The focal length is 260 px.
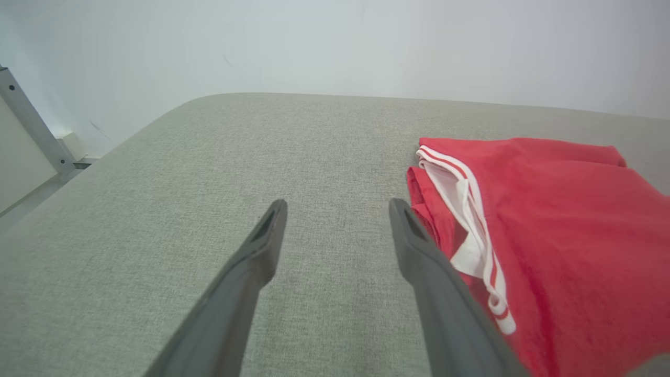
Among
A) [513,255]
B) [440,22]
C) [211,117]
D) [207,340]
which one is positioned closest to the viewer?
[207,340]

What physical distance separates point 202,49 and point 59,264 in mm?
589

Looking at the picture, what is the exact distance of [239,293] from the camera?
68 millimetres

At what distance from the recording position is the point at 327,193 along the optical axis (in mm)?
230

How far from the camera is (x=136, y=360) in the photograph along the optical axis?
14.5 cm

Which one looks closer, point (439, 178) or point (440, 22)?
point (439, 178)

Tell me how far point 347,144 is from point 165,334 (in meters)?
0.235

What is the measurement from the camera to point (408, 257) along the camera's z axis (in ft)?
0.274

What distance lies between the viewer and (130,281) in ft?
0.575

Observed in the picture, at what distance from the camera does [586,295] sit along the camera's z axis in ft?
0.433

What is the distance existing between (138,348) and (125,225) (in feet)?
0.359

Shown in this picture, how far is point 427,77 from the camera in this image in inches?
23.78

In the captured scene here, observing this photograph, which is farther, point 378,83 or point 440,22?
point 378,83

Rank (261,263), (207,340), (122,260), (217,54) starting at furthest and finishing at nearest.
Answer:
(217,54) > (122,260) > (261,263) > (207,340)

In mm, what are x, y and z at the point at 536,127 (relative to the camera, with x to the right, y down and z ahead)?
(275, -101, 340)

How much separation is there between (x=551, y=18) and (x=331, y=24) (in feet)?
1.535

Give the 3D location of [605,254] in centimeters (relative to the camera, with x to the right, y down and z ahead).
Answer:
(16.0, 3.2, 14.3)

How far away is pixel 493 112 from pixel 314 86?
0.417m

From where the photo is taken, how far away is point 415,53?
1.889 ft

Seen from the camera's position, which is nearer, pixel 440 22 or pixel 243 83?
pixel 440 22

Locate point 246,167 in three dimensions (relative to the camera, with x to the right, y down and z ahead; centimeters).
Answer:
(-9.3, -3.4, 26.1)

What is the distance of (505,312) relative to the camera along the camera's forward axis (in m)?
0.133

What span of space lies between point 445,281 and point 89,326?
22.0 centimetres
